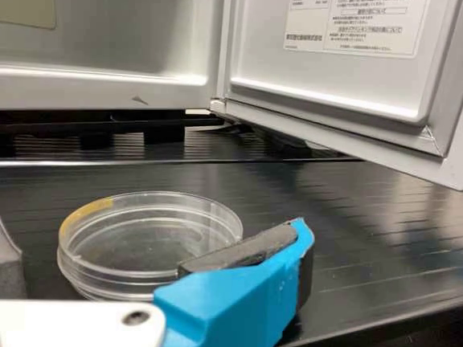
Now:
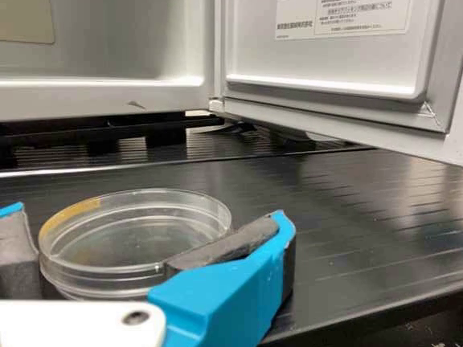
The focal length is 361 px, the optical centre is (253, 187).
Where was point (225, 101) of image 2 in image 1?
[227, 103]
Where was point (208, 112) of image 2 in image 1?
[208, 112]
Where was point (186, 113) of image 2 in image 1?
[187, 111]
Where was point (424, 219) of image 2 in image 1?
[414, 236]
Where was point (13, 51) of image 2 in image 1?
[12, 33]
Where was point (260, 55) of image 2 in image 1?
[266, 61]
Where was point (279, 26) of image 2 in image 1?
[288, 37]
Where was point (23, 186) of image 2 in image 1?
[27, 177]
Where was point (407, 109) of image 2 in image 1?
[409, 131]
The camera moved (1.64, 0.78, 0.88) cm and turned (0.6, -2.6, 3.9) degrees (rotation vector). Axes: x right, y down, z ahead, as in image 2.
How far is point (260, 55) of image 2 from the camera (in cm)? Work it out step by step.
In image 1: (266, 61)
Lens distortion: small
Corrected for the turn = (266, 61) rotated by (-0.6, 2.6, -3.9) degrees = (274, 64)
Shift in x = 274 − 260 = 14 px
Pixels from centre = 274 − 253 = 21 px
Depth = (focal length × move right − pixels from centre × move ahead) / shift = (361 × 1.64 − 21 × 0.88) / 14 = (592.04 − 18.48) / 14 = 573.56 / 14 = 41.0 cm
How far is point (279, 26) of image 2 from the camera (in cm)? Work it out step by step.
In image 1: (288, 37)
Lens distortion: small
Corrected for the turn = (288, 37) rotated by (-0.6, 2.6, -3.9) degrees = (294, 38)
Shift in x = 294 − 279 = 15 px
Pixels from centre = 294 − 253 = 41 px
Depth = (focal length × move right − pixels from centre × move ahead) / shift = (361 × 1.64 − 41 × 0.88) / 15 = (592.04 − 36.08) / 15 = 555.96 / 15 = 37.1 cm
